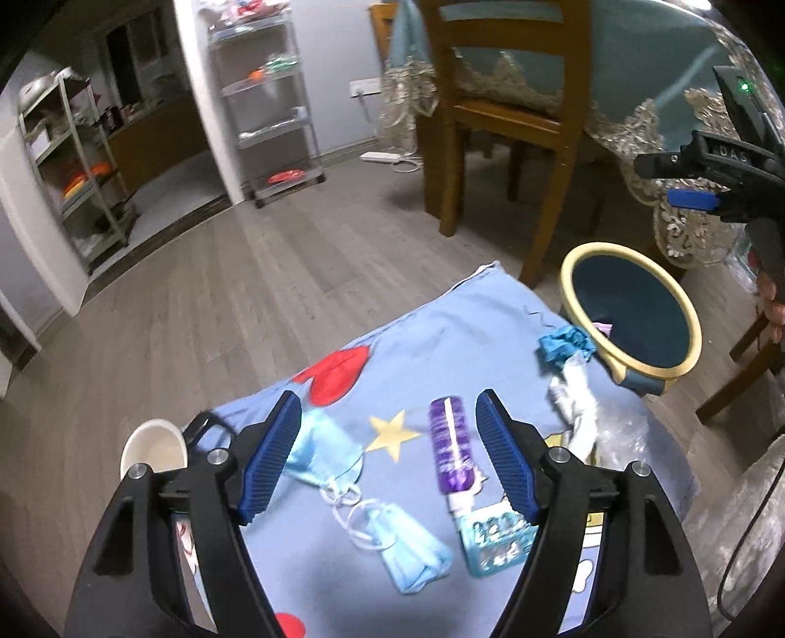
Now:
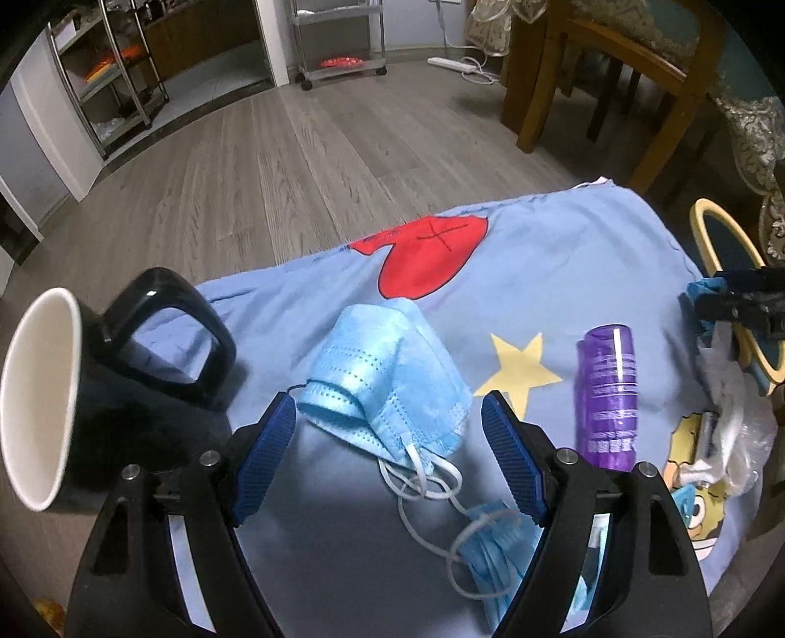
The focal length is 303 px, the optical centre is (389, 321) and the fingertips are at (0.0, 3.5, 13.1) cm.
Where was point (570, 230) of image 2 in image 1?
[431, 335]
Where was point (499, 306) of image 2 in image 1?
[379, 399]
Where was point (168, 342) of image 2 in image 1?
[204, 441]
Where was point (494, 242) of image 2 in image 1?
[375, 360]
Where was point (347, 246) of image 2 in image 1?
[292, 379]
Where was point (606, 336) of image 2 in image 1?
[440, 404]
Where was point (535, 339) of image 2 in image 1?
[399, 415]
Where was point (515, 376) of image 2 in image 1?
[390, 436]
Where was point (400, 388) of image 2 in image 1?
[318, 450]
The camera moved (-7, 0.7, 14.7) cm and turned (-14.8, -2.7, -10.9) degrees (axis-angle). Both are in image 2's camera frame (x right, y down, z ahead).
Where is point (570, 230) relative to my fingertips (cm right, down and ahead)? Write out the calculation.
Match in image 1: (431, 335)
Lens distortion: too large to triangulate
Depth by eye: about 20.0 cm
Right of the camera: about 14.3 cm
Down from the camera: about -7.1 cm
Offset = (right, down, depth) - fingertips = (14.3, -7.1, 20.0) - (0.0, 3.5, 13.1) = (14.3, -10.6, 6.9) cm
Is that point where the fingertips would close? no
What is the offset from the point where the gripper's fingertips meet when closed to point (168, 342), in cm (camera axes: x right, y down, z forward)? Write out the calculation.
Match in image 1: (204, 441)
Lens distortion: too large to triangulate
Depth by eye: about 15.3 cm
Right of the camera: about -13.9 cm
Down from the camera: about 1.3 cm
Offset = (right, down, depth) - fingertips = (-13.9, 1.3, 15.3) - (0.0, 3.5, 13.1) = (-13.9, -2.2, 2.2) cm
Is that point where the fingertips would close? no
